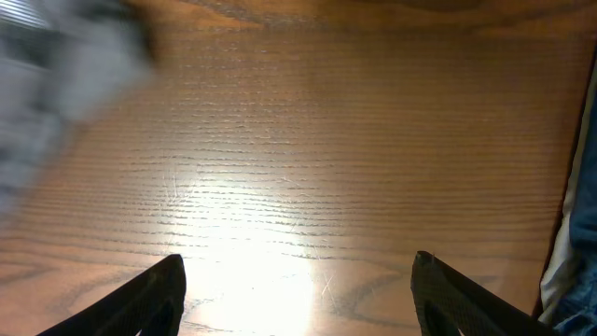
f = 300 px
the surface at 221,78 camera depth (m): 0.204
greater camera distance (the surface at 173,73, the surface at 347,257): surface at 347,257
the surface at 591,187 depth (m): 0.209
